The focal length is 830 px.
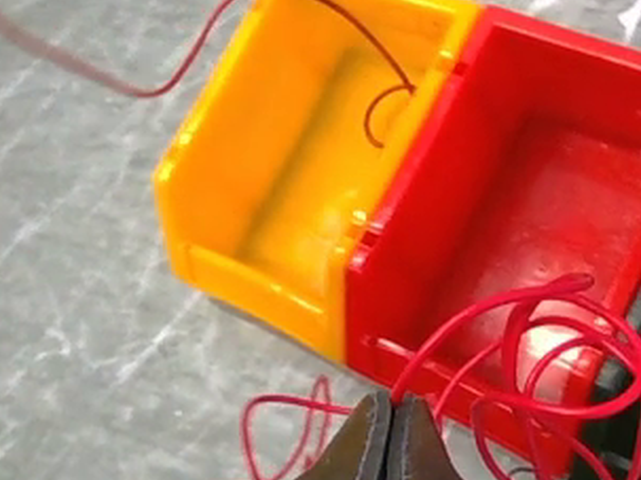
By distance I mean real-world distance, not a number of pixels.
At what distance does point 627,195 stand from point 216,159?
0.702ft

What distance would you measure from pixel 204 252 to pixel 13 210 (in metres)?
0.20

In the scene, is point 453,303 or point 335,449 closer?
point 335,449

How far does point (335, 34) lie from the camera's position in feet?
1.60

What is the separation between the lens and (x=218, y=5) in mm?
568

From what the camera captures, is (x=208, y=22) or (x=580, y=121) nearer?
(x=580, y=121)

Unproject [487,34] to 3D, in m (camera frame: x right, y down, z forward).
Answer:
(0.077, -0.093, 0.382)

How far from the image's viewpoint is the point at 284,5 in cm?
45.1

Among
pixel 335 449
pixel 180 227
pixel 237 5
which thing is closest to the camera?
pixel 335 449

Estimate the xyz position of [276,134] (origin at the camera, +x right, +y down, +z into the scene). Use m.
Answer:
(-0.024, -0.059, 0.484)

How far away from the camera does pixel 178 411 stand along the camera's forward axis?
1.575ft

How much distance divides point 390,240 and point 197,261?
4.91 inches

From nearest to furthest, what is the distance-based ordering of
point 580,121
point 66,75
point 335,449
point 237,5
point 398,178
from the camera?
point 335,449, point 398,178, point 580,121, point 237,5, point 66,75

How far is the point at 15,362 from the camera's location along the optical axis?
21.32 inches

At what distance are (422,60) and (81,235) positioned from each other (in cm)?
24.5

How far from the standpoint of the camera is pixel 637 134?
0.40m

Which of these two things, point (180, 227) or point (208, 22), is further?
point (208, 22)

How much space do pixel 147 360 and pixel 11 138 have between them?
20.7 cm

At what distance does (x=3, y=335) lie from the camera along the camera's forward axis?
0.55 metres

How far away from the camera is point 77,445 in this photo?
502 mm

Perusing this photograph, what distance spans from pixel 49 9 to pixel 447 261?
371 mm

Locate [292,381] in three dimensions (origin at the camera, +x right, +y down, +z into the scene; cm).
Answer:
(-1.5, 7.8, 45.5)

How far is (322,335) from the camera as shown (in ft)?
1.35
